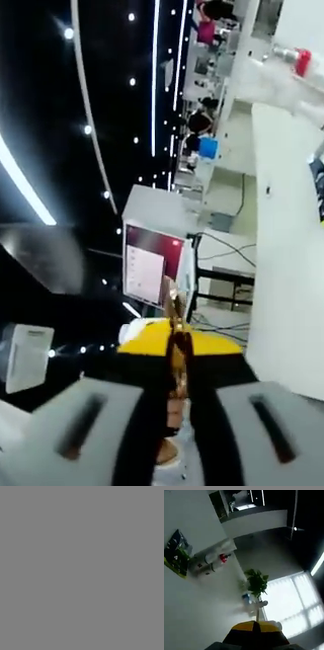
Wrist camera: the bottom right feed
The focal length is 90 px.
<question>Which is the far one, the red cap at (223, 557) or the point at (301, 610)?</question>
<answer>point at (301, 610)</answer>
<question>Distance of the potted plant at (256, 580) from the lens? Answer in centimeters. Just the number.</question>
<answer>114.7</answer>
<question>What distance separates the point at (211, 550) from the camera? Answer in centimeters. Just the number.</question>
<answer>29.9</answer>
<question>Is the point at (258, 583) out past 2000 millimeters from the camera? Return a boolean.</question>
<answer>False</answer>
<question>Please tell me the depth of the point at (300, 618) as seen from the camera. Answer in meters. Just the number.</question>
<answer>1.807</answer>
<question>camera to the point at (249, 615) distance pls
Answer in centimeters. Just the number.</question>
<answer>106.1</answer>
